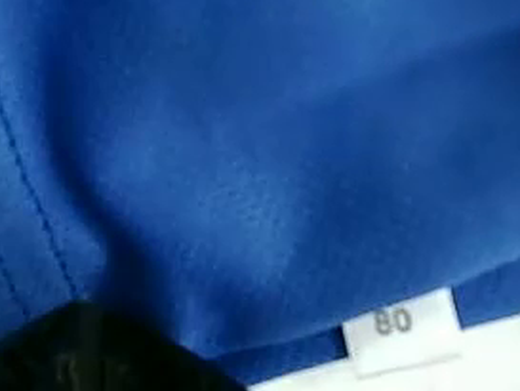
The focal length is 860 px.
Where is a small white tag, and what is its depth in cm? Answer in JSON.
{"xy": [414, 332], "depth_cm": 11.5}
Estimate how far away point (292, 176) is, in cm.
10.8
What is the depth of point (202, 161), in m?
0.110
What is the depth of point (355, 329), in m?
0.113
